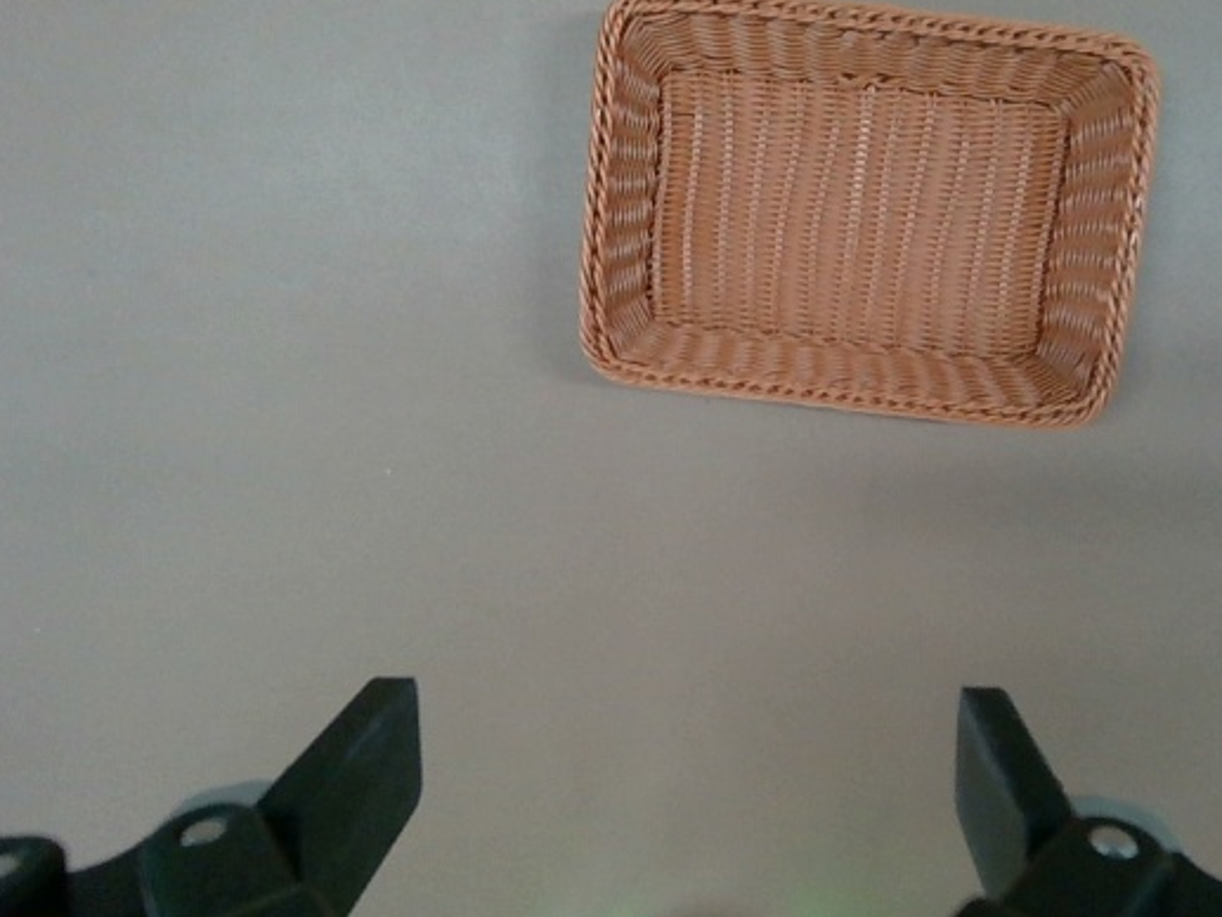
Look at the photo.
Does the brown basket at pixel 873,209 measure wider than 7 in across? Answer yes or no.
yes

